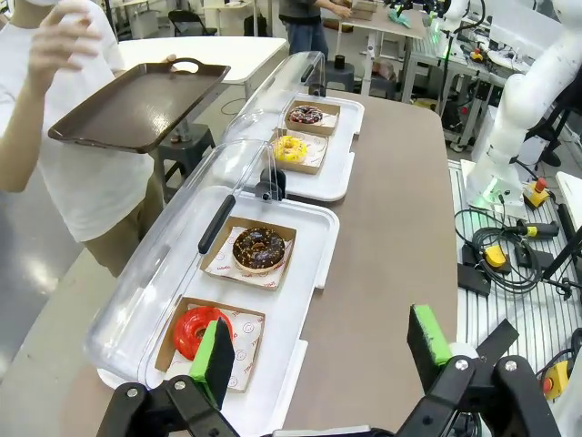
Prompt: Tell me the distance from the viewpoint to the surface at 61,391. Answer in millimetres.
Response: ~1077 mm

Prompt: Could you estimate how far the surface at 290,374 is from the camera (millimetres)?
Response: ~440 mm

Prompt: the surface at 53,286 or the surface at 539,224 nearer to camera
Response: the surface at 539,224

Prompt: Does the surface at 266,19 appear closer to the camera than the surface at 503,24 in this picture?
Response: no

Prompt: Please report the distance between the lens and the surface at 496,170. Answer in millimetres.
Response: ~852 mm

